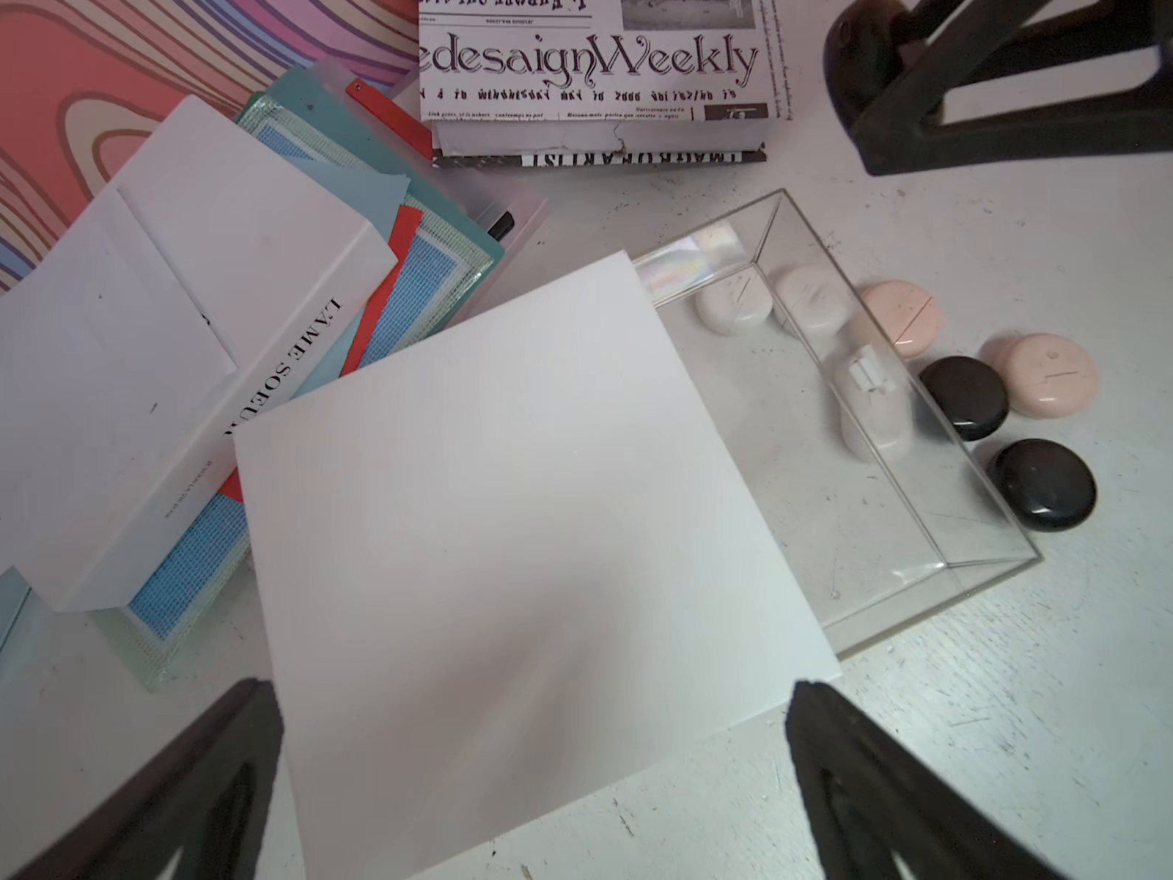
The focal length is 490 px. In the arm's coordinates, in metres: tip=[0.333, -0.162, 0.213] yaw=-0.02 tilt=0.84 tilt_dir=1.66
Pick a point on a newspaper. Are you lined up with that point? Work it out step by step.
Newspaper: pixel (517, 59)
Spot straight below the gripper: (578, 681)
Offset right in the image ≈ -0.039 m
Offset up in the image ≈ 0.346 m
Image right, in the arm's axes = (cos(yaw), sin(yaw)) = (cos(-0.02), sin(-0.02)) = (1.000, -0.020)
Image up, in the arm's axes = (-sin(yaw), cos(yaw)) = (0.020, 1.000)
Move = offset right × image right + offset up × image up = -0.039 × (1.000, -0.020) + 0.346 × (0.020, 1.000) = (-0.032, 0.347) m
Target = tip + move = (0.333, -0.162) + (-0.032, 0.347) = (0.301, 0.185) m
Distance to move = √((-0.032)² + 0.347²) = 0.348 m
Lined up (within 0.02 m)? 0.348 ≥ 0.02, so no
